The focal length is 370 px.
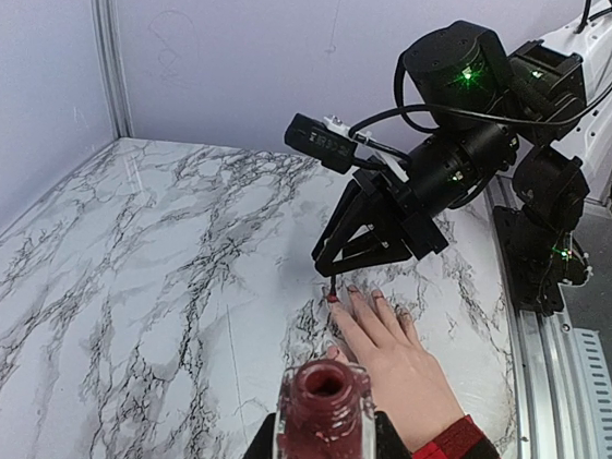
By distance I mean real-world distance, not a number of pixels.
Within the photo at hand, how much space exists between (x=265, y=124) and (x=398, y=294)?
1.384ft

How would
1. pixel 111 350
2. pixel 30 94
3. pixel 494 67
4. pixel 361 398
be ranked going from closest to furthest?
pixel 361 398, pixel 494 67, pixel 111 350, pixel 30 94

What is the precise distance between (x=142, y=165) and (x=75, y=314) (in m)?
0.325

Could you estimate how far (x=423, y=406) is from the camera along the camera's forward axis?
0.243 meters

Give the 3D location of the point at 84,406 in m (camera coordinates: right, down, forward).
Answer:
(-0.202, 0.157, 0.265)

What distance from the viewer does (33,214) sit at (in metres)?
0.487

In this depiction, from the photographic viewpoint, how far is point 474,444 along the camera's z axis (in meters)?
0.205

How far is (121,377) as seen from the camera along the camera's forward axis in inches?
11.54

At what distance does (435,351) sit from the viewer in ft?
1.058

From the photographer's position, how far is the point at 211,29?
0.572 meters

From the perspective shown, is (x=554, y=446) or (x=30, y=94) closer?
(x=554, y=446)

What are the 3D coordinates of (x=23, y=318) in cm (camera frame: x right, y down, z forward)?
(-32.8, 10.0, 33.2)

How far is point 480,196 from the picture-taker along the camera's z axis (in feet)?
1.751

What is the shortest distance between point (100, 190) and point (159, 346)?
33.7cm

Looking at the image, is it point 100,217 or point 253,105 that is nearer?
point 100,217

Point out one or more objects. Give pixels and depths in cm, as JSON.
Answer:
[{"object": "open dark-red polish bottle", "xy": [324, 426], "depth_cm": 6.3}, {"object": "metal rail", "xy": [578, 405], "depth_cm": 26.2}]

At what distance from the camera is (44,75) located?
1.630ft

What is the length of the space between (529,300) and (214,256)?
37.0 centimetres
